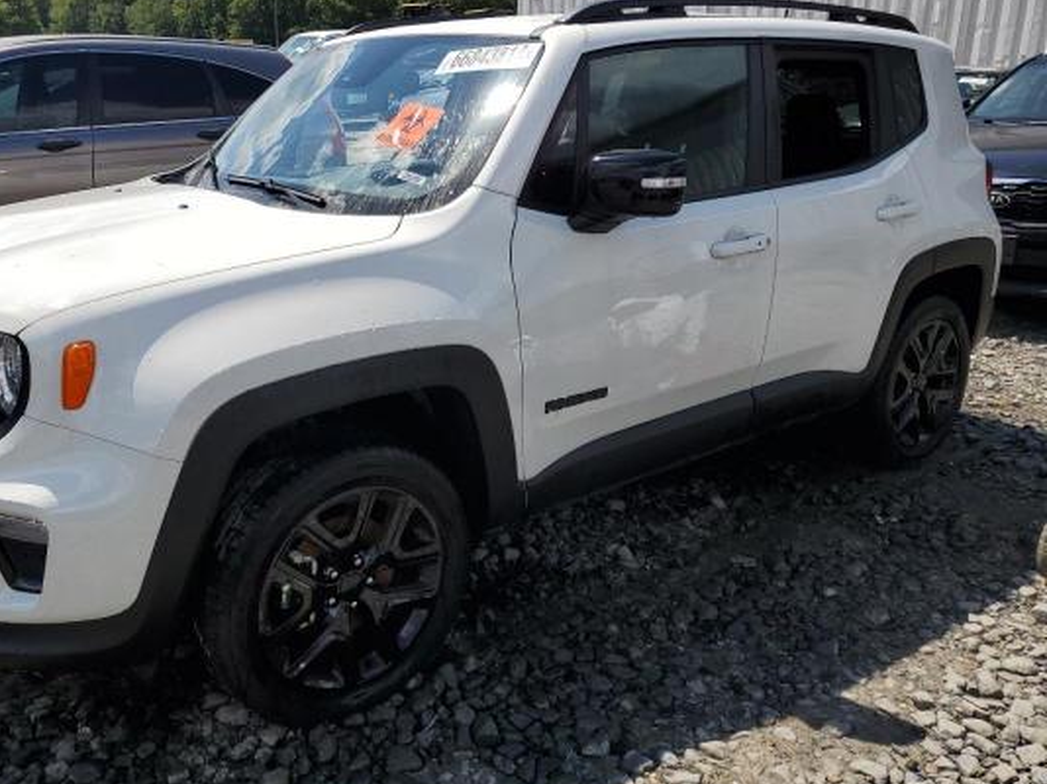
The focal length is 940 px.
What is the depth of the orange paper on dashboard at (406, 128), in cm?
270.7
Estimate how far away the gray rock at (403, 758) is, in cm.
231.1
